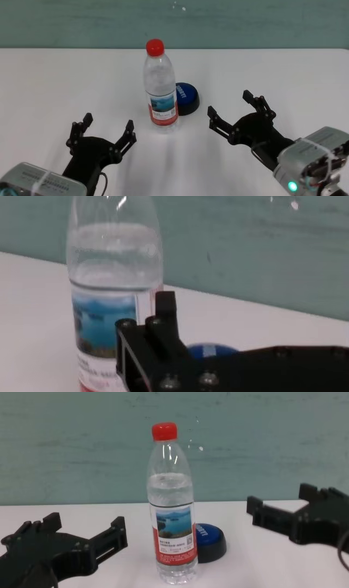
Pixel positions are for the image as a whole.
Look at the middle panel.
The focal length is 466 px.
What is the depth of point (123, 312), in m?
0.285
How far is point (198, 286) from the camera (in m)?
0.615
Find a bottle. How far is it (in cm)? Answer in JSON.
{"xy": [113, 272], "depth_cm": 28.1}
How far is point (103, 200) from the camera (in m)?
0.286
